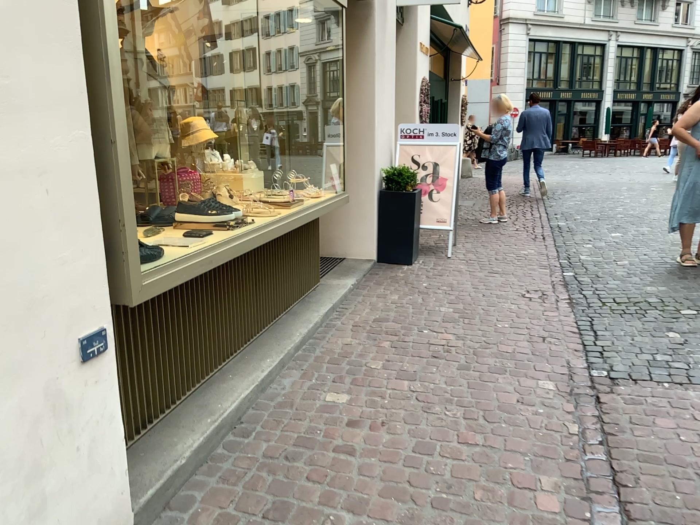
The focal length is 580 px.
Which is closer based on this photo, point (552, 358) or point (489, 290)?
point (552, 358)

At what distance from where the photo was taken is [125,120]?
1799 millimetres

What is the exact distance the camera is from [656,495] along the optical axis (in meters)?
2.19

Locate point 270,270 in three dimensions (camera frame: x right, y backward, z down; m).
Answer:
(-0.46, -3.66, 0.05)

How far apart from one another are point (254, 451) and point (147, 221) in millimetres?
1129

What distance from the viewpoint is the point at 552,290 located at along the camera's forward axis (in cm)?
473

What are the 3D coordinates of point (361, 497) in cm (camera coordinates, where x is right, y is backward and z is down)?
(6, -217, 87)

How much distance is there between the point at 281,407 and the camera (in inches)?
112

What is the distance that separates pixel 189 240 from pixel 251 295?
1.05 meters

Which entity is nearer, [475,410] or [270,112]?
[475,410]

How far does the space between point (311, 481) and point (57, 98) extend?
1.60m

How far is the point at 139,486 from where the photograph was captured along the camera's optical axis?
207 centimetres

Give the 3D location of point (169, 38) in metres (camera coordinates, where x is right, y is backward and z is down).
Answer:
(-1.02, -3.40, -1.31)

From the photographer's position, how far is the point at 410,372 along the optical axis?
3.22 metres

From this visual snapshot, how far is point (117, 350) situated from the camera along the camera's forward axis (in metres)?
2.21

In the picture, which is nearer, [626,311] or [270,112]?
[626,311]

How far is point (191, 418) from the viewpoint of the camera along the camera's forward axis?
256 centimetres

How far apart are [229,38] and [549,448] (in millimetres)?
3594

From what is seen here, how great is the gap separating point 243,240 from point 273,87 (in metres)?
2.27

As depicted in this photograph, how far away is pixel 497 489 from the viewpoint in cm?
222

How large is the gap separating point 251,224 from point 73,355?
134 cm

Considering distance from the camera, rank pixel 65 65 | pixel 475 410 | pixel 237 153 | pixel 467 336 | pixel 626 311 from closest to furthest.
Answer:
pixel 65 65
pixel 475 410
pixel 467 336
pixel 626 311
pixel 237 153

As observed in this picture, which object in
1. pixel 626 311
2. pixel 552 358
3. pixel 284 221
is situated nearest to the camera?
pixel 284 221
